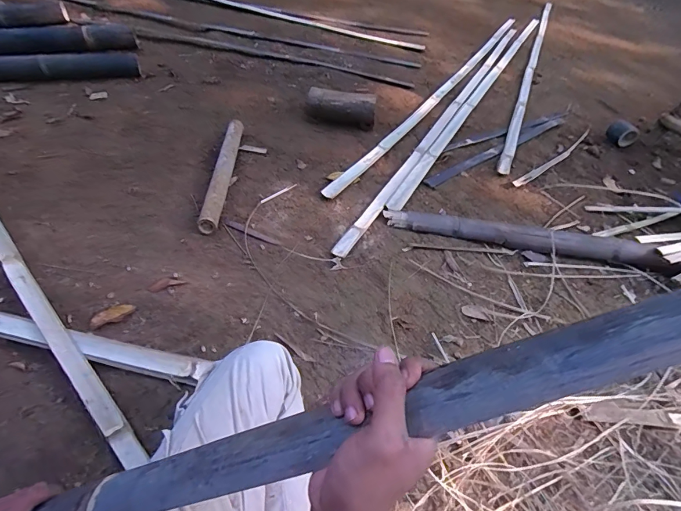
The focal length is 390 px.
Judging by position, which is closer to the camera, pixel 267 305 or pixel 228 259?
pixel 267 305

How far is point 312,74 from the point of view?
1995 mm

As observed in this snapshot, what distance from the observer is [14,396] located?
0.794 meters

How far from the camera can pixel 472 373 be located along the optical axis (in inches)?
10.60

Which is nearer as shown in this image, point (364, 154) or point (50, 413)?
point (50, 413)

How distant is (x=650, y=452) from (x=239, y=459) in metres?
0.888

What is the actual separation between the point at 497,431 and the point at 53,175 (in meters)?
1.498

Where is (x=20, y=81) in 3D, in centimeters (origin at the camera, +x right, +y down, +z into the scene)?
(-137.1, -74.8, 168.6)

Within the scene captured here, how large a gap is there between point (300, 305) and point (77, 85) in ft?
5.035

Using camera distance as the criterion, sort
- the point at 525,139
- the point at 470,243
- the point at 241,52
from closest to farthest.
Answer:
the point at 470,243
the point at 525,139
the point at 241,52

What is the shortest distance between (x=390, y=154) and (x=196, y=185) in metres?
0.746

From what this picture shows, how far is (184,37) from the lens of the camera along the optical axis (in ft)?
7.284

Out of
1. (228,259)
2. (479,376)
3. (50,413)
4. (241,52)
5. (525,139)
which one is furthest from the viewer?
(241,52)

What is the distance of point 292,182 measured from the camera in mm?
1399

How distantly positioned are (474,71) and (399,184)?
1200 millimetres

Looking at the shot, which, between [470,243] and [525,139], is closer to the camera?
[470,243]

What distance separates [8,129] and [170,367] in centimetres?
132.0

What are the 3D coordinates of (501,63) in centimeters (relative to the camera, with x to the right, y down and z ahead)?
(93.5, -111.8, 228.1)

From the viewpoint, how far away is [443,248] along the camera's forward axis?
120.6 centimetres

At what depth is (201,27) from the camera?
91.13 inches

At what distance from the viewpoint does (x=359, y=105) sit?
1.618m

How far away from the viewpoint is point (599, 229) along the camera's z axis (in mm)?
1331

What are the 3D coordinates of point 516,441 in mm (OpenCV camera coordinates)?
(350, 368, 779)
